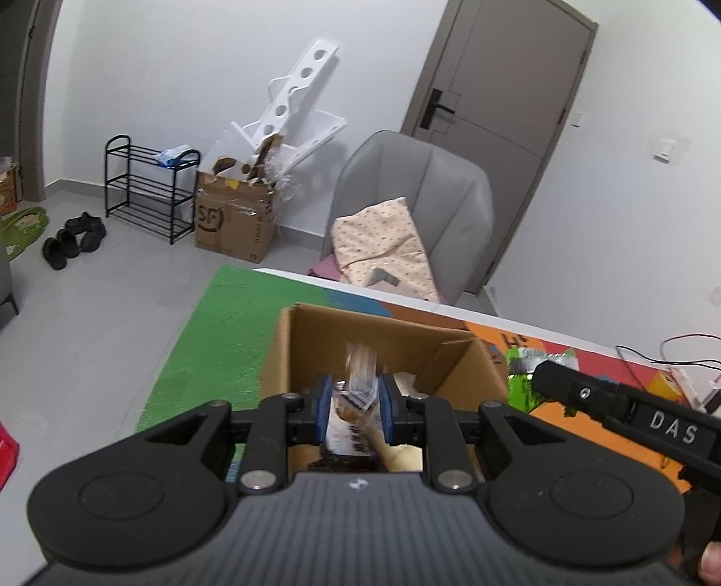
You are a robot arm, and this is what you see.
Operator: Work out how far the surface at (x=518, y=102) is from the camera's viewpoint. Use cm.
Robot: Approximately 147.4 cm.
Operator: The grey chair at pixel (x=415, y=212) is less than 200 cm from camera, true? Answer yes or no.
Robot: Yes.
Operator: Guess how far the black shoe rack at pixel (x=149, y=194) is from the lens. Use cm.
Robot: Approximately 176.5 cm.
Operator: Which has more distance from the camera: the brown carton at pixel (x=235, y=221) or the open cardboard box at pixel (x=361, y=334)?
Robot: Farther: the brown carton
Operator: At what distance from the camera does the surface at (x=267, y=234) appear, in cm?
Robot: Somewhere near 170.2 cm.
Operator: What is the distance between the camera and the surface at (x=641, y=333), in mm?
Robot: Somewhere near 872 mm.
